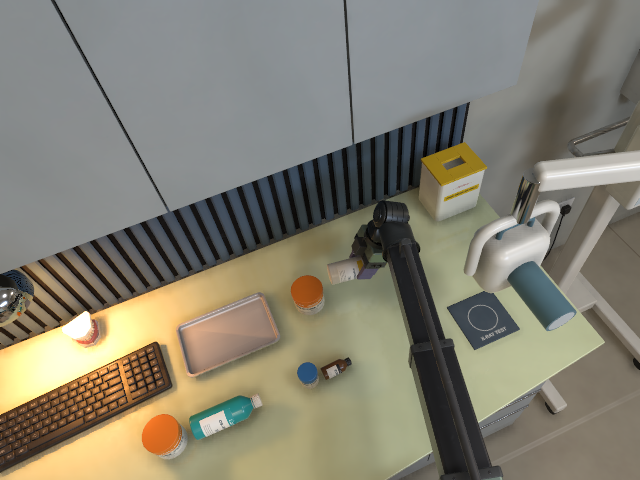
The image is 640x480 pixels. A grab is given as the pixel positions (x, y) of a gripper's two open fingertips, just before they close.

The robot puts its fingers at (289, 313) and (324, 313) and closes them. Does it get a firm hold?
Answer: No

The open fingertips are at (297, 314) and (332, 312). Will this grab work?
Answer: No

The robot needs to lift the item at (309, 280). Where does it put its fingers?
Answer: [[291, 298], [324, 290]]

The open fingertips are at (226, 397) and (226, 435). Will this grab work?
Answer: Yes

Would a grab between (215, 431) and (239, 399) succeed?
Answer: No

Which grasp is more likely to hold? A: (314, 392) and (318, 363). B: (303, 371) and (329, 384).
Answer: A

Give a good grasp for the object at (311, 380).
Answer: [[295, 381], [322, 372]]

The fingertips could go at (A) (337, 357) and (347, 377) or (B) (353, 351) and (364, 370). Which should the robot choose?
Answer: A

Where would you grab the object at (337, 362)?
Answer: [[332, 360], [342, 380]]

